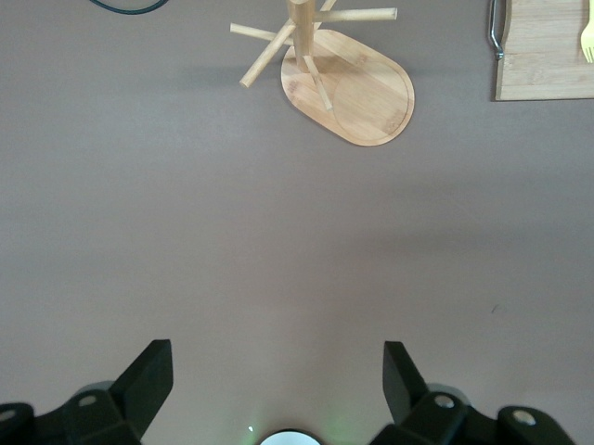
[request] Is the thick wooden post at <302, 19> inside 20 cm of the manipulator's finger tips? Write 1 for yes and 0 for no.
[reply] 0
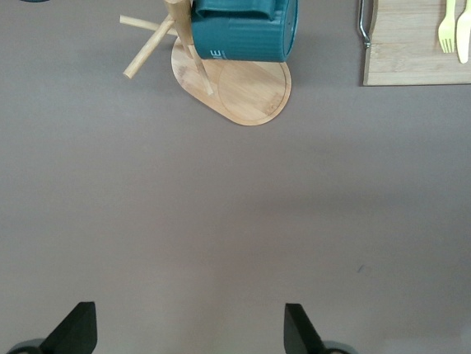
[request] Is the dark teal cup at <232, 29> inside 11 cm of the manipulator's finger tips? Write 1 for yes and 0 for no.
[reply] 0
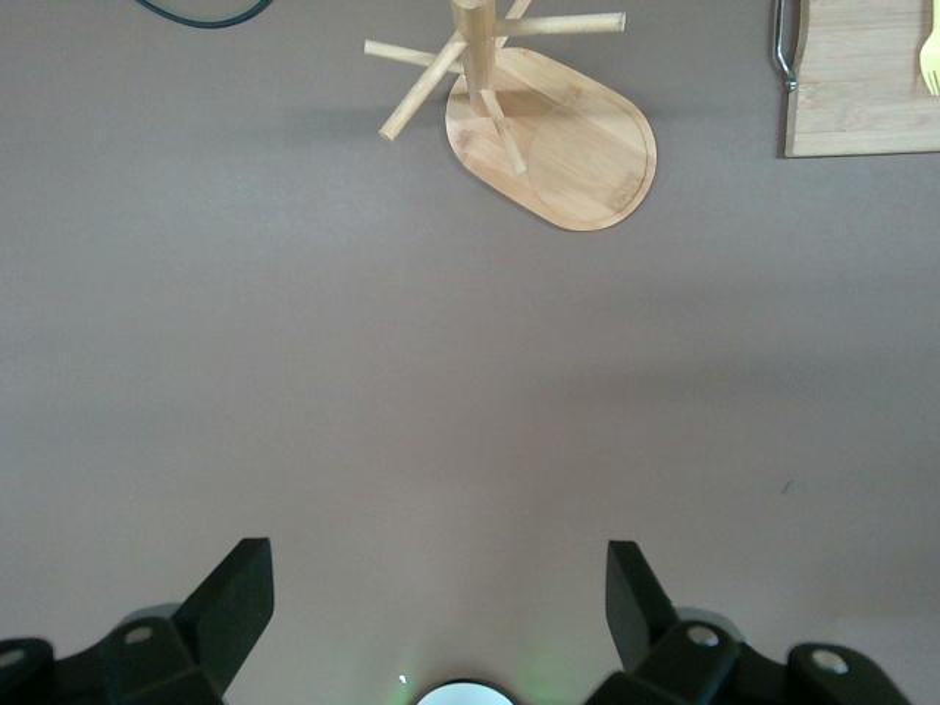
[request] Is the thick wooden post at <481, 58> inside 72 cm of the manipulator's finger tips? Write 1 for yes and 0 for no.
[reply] 1
